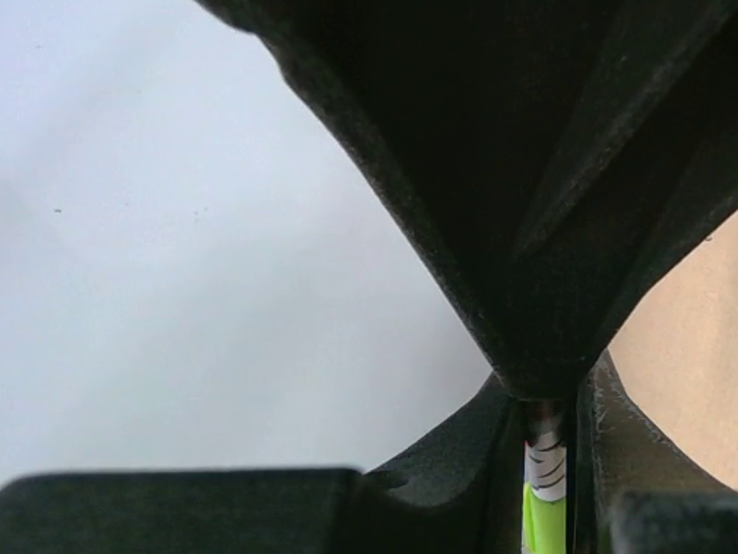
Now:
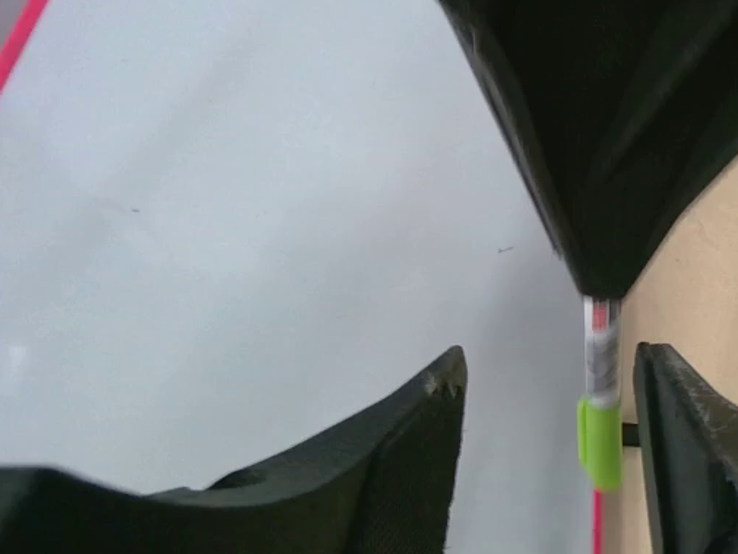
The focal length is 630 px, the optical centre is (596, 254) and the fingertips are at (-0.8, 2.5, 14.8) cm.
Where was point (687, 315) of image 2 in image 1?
[653, 303]
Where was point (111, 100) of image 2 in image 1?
[23, 88]
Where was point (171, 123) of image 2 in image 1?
[93, 113]
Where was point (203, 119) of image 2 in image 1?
[129, 109]
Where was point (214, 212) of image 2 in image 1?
[143, 210]
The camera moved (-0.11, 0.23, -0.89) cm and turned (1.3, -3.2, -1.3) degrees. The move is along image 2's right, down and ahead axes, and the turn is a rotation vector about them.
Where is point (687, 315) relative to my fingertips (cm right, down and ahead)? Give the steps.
Match in image 1: (653, 303)
Lens distortion: small
Without the rotation = (653, 303) rotated by (-1.3, 3.2, 1.3) degrees = (688, 319)
Disparity in y = 319 - 315 = 4 px, too small to triangulate
Depth by eye ~ 40.0 cm
Right of the camera = (x - centre x) * depth / focal length = (687 - 596) * 40.0 / 630 = 5.8 cm
Down from the camera = (y - centre y) * depth / focal length = (315 - 254) * 40.0 / 630 = 3.9 cm
From the fingertips = (right, down, depth) - fingertips = (5.8, 3.9, 40.0) - (-0.8, 2.5, 14.8) = (6.6, 1.4, 25.2) cm
Between the fingers? no
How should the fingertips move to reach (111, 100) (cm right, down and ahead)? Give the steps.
Match in image 1: (23, 88)
Lens distortion: small
Without the rotation = (23, 88) rotated by (-1.3, 3.2, 1.3) degrees = (91, 99)
Disparity in x = 91 - 111 = -20 px
Pixels from centre = 91 - 596 = -505 px
Depth = (focal length * move right - pixels from centre * move ahead) / disparity = (630 * (-0.11) - (-505) * (-0.89)) / (-20) = (-69.3 - 449.45) / (-20) = -518.75 / (-20) = 25.9 cm
Right of the camera ~ -20.2 cm
Down from the camera ~ -6.4 cm
From the fingertips = (right, down, depth) - fingertips = (-20.2, -6.4, 25.9) - (-0.8, 2.5, 14.8) = (-19.4, -8.9, 11.1) cm
Between the fingers? no
